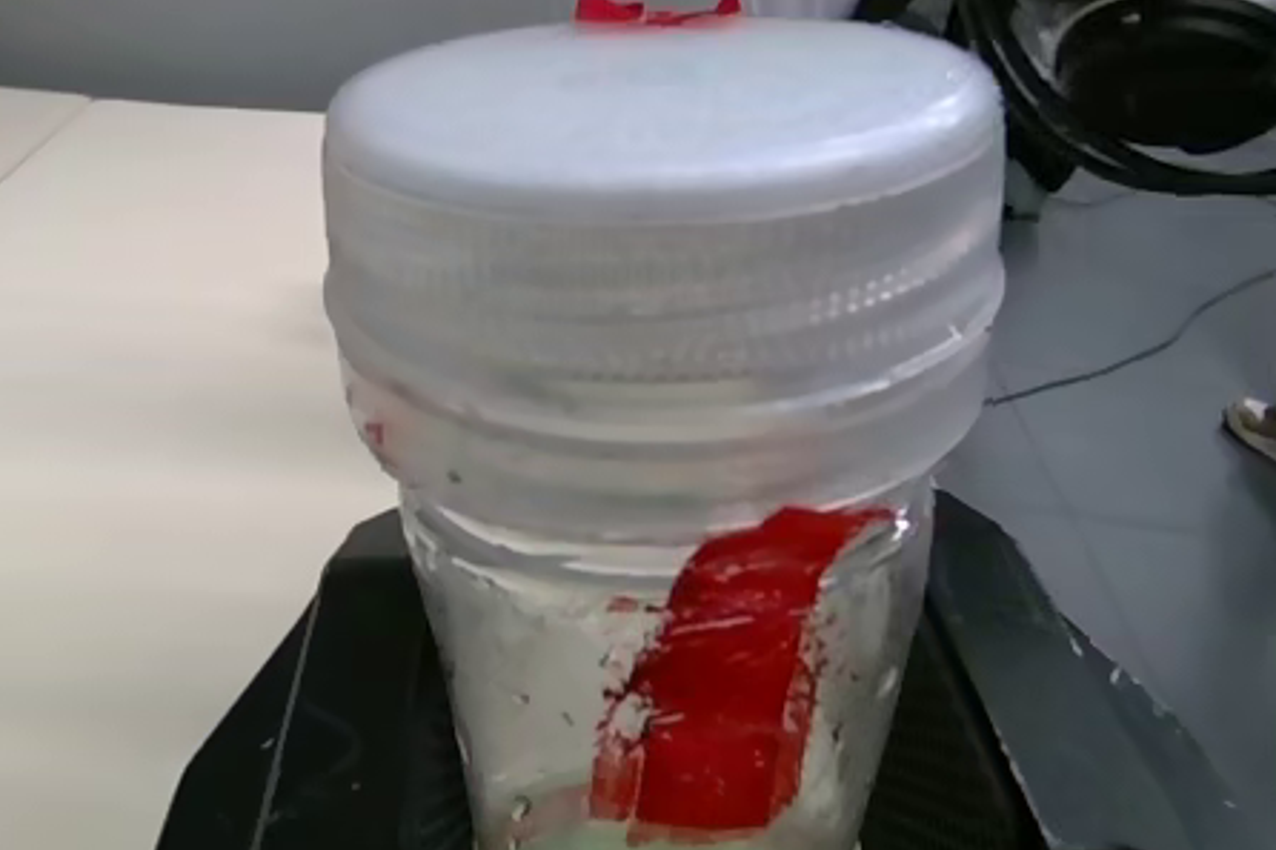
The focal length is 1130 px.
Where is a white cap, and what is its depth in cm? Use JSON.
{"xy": [627, 247], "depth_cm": 5.2}
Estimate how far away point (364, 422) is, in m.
0.065
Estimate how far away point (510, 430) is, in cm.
5.7
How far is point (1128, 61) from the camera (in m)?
0.289
